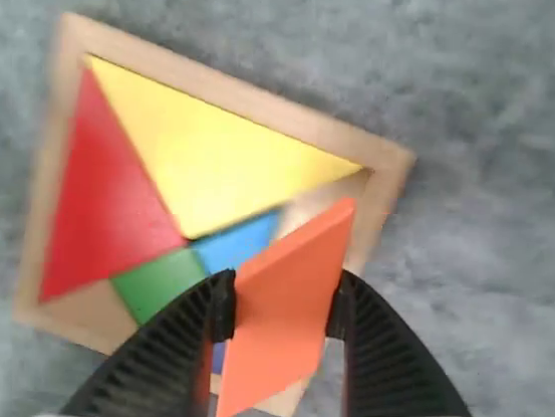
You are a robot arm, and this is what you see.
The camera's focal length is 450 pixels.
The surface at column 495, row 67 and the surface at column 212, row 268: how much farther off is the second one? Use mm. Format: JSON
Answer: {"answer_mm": 26}
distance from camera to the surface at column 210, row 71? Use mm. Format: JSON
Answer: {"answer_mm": 154}
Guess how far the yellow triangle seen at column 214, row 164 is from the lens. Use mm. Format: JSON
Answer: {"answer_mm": 162}
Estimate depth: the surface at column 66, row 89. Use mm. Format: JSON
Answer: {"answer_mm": 164}
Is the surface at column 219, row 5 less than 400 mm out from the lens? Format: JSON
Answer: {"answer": true}
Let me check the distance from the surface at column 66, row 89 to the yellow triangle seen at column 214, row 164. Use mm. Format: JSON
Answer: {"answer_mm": 58}
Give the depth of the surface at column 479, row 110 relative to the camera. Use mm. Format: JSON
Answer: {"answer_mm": 153}
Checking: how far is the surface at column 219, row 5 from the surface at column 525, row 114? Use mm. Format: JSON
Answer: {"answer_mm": 109}
